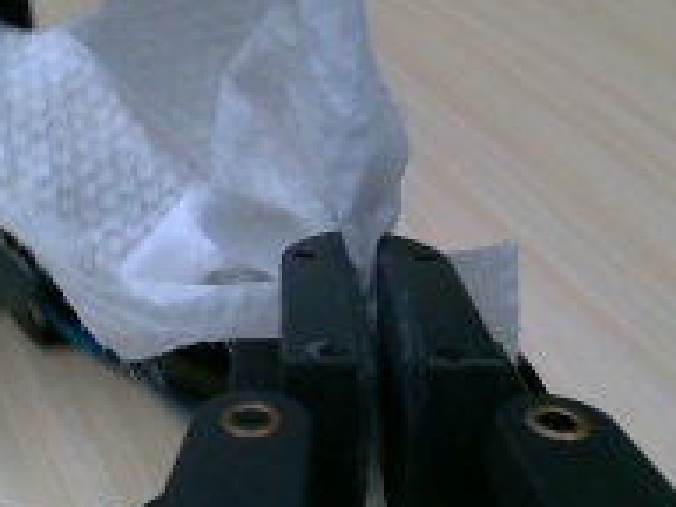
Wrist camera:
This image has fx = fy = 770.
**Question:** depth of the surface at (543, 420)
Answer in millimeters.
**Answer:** approx. 70 millimeters

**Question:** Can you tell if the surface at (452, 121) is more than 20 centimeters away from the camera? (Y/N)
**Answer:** Y

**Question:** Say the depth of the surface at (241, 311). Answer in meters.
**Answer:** approx. 0.10 meters

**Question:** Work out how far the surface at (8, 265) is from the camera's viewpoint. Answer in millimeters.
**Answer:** approx. 170 millimeters

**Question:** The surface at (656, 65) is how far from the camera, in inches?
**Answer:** approx. 12 inches

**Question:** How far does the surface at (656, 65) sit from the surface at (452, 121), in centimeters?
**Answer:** approx. 9 centimeters

